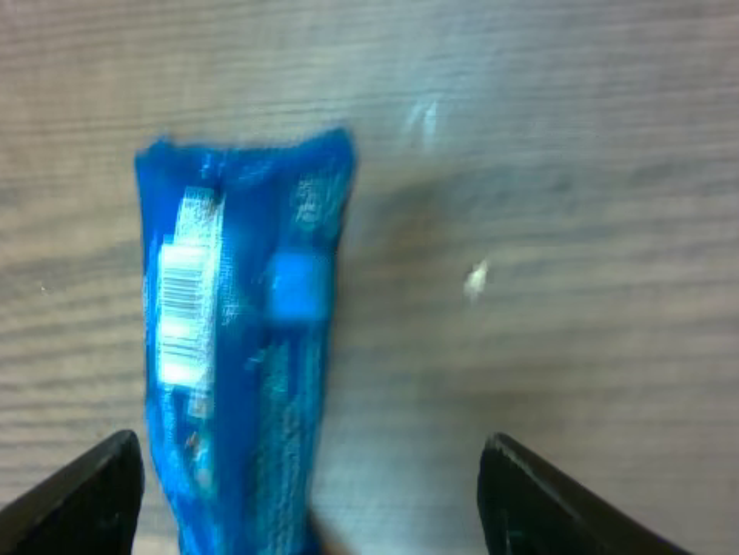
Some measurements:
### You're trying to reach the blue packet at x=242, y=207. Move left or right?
Left

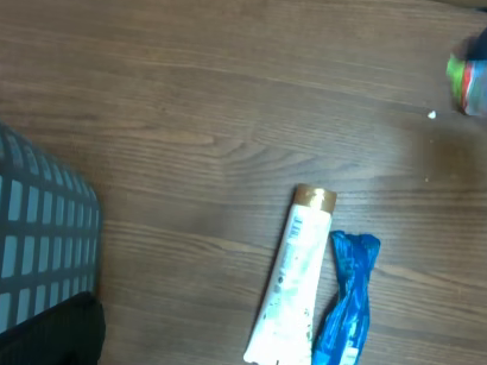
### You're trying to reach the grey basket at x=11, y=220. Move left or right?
Left

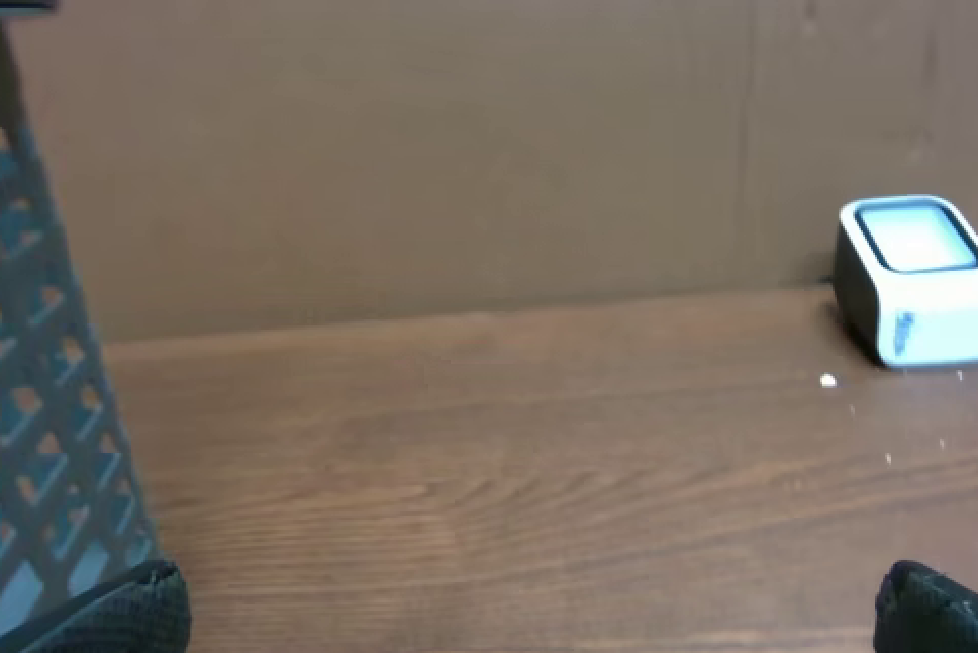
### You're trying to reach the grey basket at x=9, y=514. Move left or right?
Left

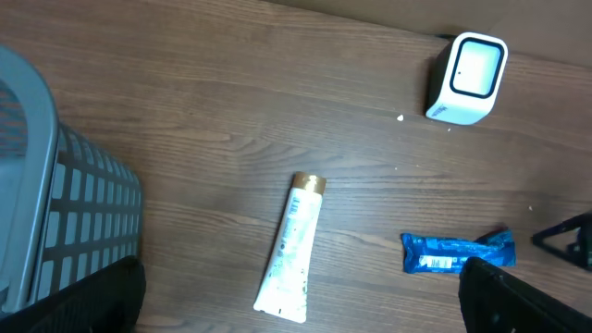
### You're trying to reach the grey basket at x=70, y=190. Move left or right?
Left

